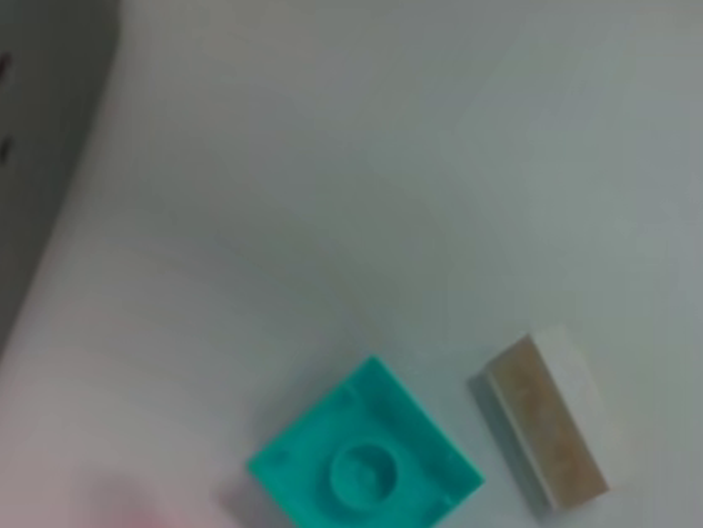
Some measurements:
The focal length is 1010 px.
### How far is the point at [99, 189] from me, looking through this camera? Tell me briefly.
It's roughly 21.1 centimetres from the lens.

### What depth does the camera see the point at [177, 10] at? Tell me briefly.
Looks like 21.9 centimetres.

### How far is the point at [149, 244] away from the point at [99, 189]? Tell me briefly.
Close to 1.6 centimetres.

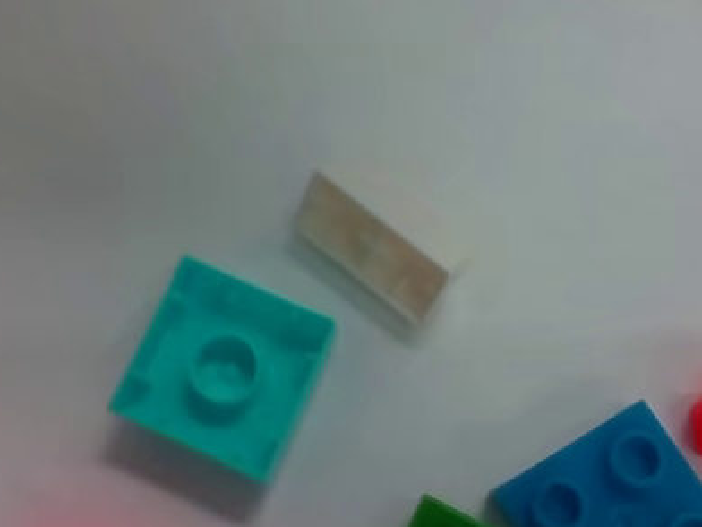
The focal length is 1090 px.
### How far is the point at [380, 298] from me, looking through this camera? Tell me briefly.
It's roughly 20.9 centimetres from the lens.

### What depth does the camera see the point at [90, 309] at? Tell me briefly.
Looks like 20.9 centimetres.

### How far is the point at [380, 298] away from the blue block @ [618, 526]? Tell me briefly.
Close to 5.9 centimetres.

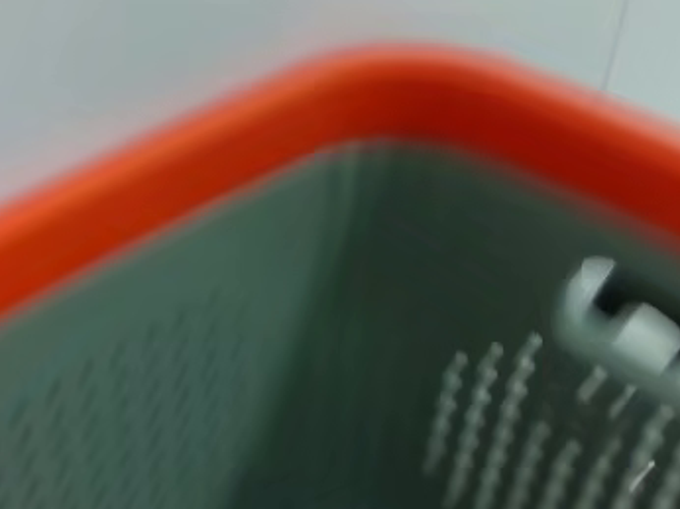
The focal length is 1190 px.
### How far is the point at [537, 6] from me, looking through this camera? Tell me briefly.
It's roughly 38.3 centimetres from the lens.

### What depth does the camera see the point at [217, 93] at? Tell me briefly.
Looks like 29.5 centimetres.

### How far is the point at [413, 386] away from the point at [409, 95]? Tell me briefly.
Close to 10.0 centimetres.

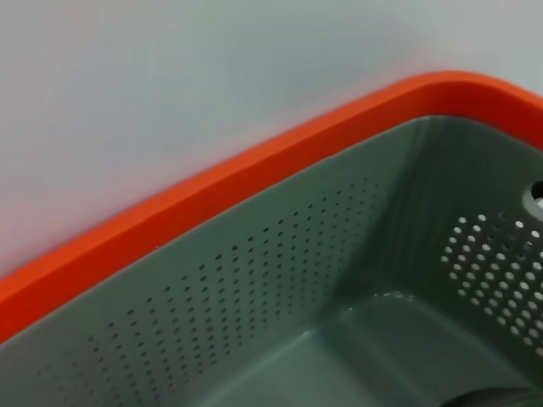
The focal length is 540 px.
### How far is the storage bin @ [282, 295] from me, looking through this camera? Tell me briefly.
It's roughly 33.7 centimetres from the lens.

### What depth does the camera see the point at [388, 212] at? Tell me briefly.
Looks like 35.0 centimetres.

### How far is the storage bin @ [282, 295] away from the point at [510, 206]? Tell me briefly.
Close to 14.3 centimetres.

